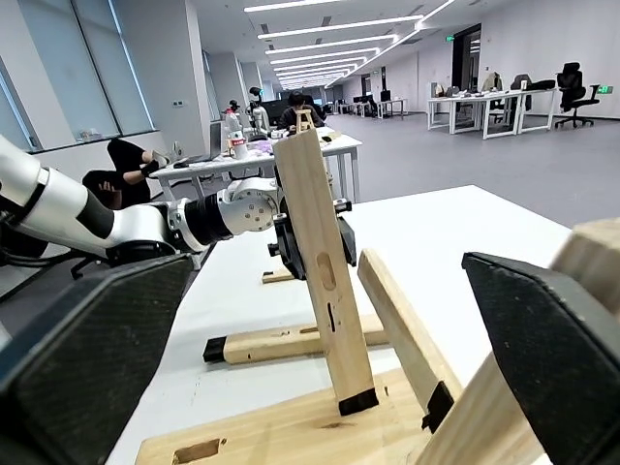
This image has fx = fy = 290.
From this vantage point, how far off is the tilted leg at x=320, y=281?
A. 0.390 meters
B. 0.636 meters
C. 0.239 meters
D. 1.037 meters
C

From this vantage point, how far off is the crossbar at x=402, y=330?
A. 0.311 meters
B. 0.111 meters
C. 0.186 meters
C

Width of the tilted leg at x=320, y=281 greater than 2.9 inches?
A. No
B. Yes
A

